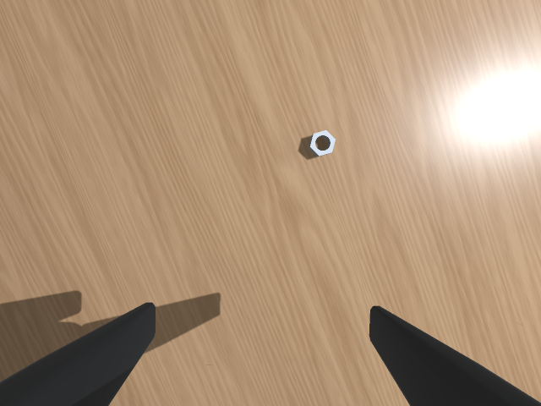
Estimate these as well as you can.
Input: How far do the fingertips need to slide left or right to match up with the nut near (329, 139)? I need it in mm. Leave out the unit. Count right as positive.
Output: +46
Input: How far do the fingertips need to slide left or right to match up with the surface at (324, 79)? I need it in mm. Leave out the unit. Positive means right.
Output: +43
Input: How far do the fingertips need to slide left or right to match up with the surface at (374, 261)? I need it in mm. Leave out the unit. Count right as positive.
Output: +83
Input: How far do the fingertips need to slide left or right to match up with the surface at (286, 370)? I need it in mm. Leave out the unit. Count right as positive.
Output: +17
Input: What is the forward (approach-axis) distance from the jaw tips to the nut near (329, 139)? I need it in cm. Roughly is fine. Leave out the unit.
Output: 8
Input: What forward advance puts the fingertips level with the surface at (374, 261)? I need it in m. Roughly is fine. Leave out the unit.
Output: 0.09
